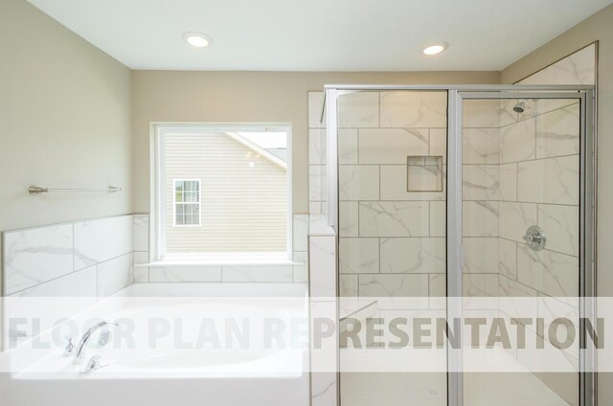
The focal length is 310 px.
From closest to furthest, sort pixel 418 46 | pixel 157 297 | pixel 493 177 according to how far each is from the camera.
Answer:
1. pixel 493 177
2. pixel 418 46
3. pixel 157 297

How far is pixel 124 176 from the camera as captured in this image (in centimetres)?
232

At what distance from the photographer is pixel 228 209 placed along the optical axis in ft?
8.42

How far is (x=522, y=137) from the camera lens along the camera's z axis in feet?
5.44

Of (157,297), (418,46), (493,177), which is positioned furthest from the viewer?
(157,297)

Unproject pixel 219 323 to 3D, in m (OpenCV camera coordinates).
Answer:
(-0.63, 0.87, 2.27)

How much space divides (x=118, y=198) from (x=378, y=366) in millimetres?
2076

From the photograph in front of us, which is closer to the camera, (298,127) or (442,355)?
(442,355)

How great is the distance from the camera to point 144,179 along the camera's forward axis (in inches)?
95.6

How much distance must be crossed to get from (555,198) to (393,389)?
4.68 ft

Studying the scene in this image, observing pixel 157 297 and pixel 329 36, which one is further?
pixel 157 297

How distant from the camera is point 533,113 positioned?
5.47 feet

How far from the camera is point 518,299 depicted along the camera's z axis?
1.73 m

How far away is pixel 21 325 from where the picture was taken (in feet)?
4.94

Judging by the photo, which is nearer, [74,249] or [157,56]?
[74,249]

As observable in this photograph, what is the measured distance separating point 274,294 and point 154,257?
1.01 m

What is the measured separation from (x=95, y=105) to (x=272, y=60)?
1.19m

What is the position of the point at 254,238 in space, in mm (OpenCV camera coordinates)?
(-430, 296, 2574)

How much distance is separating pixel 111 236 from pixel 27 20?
1.28 m

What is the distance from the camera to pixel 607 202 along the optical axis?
1.62 meters

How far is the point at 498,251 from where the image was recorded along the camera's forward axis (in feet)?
5.42

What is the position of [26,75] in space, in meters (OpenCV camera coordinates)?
(-1.37, -0.62, 1.53)

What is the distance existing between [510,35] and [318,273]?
1.82m
